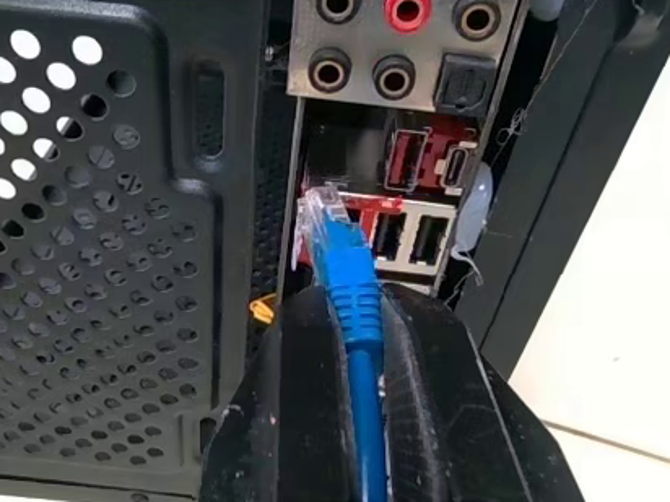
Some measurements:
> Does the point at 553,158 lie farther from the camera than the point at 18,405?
nope
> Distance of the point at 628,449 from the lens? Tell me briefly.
Around 0.251 m.
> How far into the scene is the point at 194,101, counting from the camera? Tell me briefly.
Maybe 0.114 m.
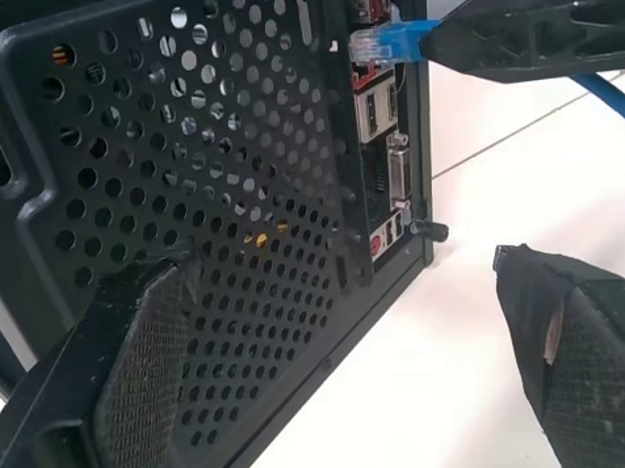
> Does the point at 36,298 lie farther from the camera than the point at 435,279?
nope
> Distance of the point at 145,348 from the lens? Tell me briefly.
Around 0.073 m.
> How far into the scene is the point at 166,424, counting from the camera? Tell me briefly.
Maybe 0.083 m.
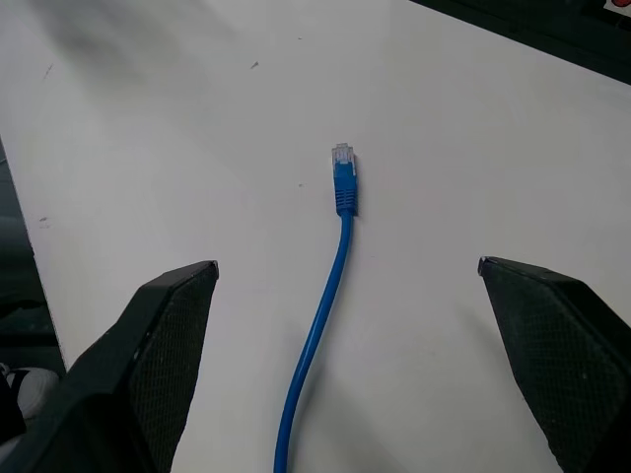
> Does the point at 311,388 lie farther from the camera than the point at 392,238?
nope
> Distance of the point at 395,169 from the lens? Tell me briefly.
Around 0.200 m.
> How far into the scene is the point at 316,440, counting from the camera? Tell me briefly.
Maybe 0.137 m.
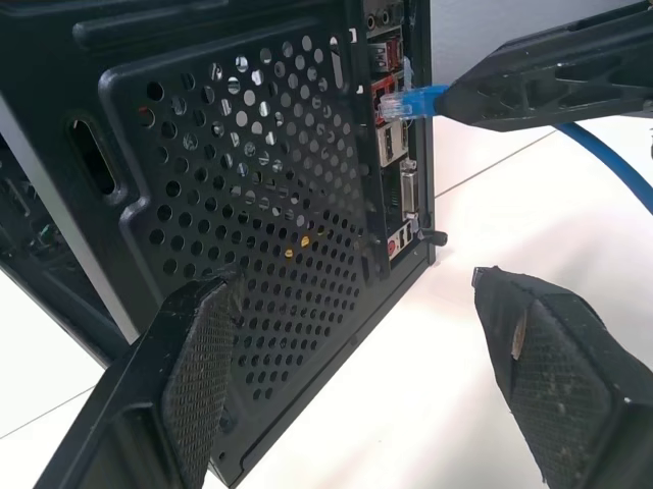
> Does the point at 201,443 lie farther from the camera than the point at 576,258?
nope
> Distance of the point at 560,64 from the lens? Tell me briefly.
Around 0.116 m.
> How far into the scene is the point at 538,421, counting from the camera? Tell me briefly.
Maybe 0.073 m.
